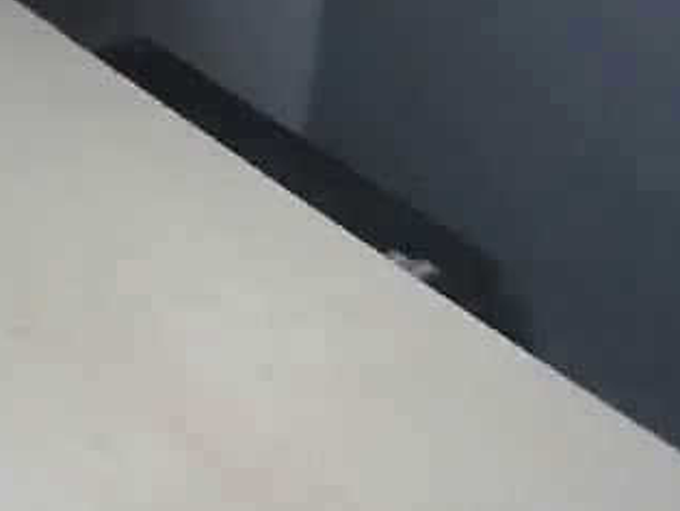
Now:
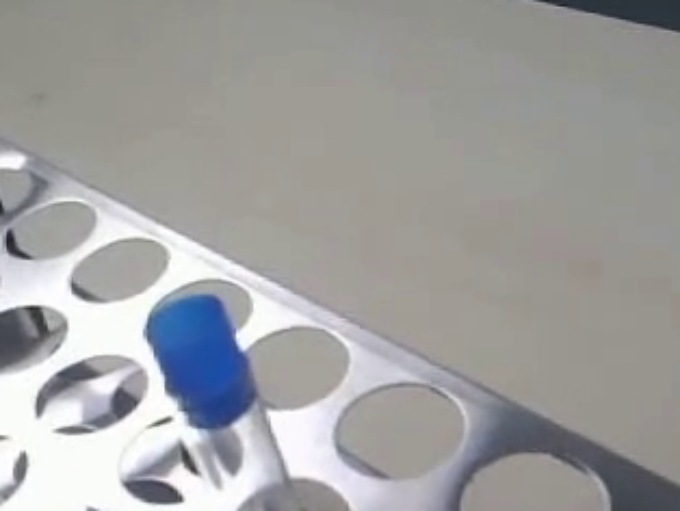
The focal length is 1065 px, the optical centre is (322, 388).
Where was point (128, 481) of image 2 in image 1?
out of view
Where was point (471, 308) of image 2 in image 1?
out of view
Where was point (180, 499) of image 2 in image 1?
out of view
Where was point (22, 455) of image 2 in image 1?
out of view
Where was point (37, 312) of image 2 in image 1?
out of view
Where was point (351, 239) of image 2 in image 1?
out of view
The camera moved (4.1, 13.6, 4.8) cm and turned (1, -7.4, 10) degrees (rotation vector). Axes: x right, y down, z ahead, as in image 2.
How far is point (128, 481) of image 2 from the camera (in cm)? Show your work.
In image 1: out of view, so can't triangulate
Depth by eye ~ 17.7 cm
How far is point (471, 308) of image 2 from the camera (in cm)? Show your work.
In image 1: out of view, so can't triangulate
Depth by eye ~ 33.6 cm
